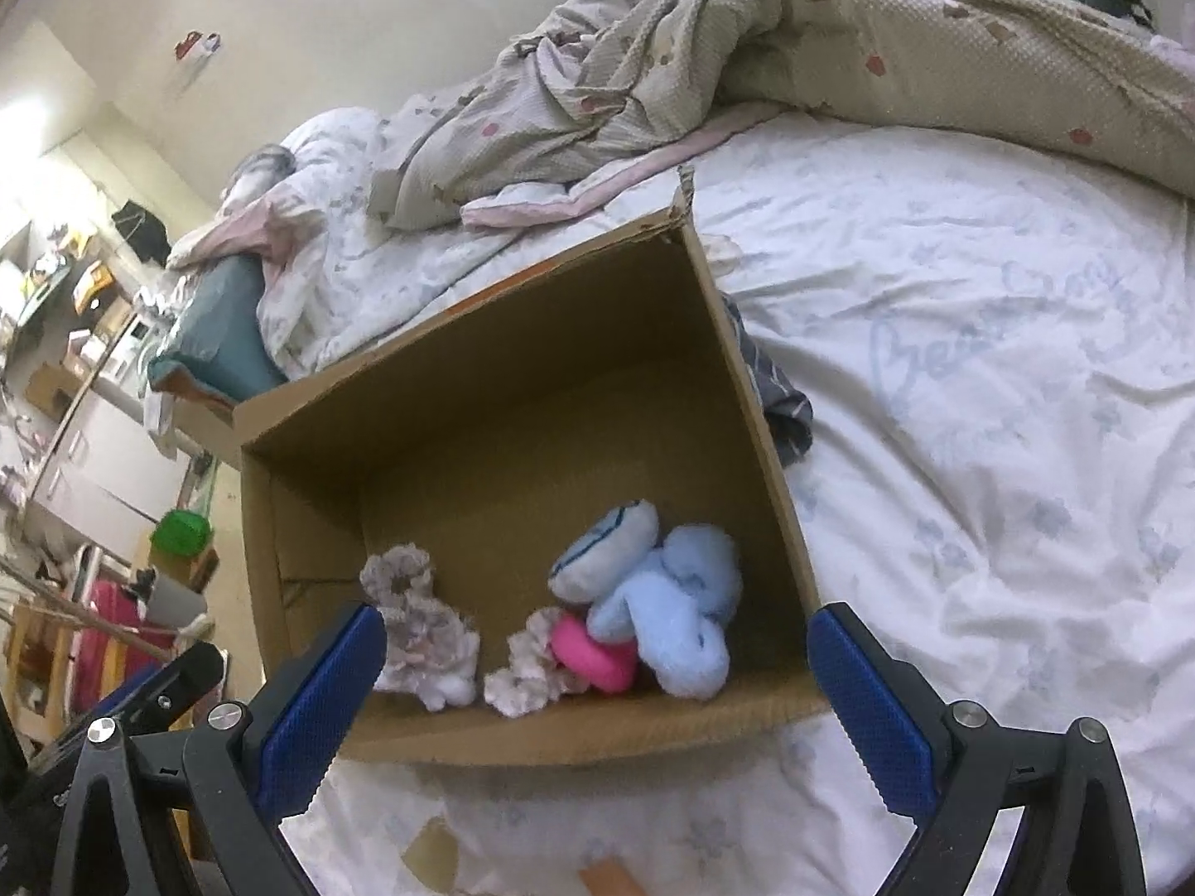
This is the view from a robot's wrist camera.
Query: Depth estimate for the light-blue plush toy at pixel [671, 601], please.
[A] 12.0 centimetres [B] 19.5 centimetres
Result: B
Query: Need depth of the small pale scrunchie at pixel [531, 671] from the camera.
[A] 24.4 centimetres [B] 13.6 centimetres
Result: A
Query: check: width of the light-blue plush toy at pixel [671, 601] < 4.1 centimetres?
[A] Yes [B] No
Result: B
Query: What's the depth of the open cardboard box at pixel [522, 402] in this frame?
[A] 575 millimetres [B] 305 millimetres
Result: B
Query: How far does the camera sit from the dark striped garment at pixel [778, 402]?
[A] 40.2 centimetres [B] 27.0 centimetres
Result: B
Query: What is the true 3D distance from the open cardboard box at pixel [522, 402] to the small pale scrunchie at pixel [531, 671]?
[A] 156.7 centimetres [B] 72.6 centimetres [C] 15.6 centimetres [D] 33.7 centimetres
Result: C
